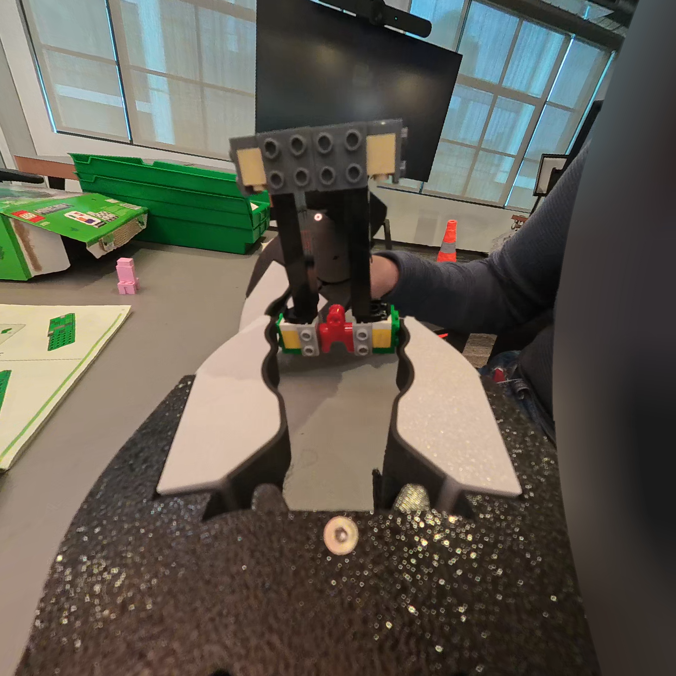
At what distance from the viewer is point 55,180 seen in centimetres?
80.1

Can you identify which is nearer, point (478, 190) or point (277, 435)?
point (277, 435)

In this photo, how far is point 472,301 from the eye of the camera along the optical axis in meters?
0.37

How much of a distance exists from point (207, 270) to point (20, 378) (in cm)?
28.7

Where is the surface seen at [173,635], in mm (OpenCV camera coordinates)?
(-23, 41, 39)

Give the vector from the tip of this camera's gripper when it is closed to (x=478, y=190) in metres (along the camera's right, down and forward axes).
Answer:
(2.085, -2.181, 4.060)

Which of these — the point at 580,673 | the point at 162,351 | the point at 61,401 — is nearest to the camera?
the point at 580,673

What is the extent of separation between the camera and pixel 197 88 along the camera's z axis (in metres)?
3.06

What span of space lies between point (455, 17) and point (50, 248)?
4.87 m

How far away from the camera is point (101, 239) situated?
1.160 feet

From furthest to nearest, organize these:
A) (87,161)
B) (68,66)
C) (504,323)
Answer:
(68,66) > (87,161) > (504,323)

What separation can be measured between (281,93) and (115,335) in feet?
8.94

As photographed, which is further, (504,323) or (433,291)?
(504,323)

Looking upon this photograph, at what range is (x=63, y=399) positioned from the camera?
0.20 meters

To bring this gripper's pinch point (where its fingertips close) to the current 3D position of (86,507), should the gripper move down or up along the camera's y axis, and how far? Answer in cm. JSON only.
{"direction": "down", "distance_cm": 4.3}

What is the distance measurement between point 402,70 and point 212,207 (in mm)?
2765

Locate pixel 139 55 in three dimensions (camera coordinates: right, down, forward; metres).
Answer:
(-2.001, -2.842, 2.856)

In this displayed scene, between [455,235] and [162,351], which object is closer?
[162,351]

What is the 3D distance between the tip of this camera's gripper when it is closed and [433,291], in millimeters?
237

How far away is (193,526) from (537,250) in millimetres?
408

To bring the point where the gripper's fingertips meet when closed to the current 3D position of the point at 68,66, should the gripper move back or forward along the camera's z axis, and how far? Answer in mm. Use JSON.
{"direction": "forward", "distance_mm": 2643}

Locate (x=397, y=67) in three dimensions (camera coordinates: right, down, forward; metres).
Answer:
(0.484, -2.193, 2.299)

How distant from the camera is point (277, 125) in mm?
2306

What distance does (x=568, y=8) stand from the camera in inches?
122.89

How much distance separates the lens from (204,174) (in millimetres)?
654

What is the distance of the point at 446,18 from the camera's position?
10.555 ft
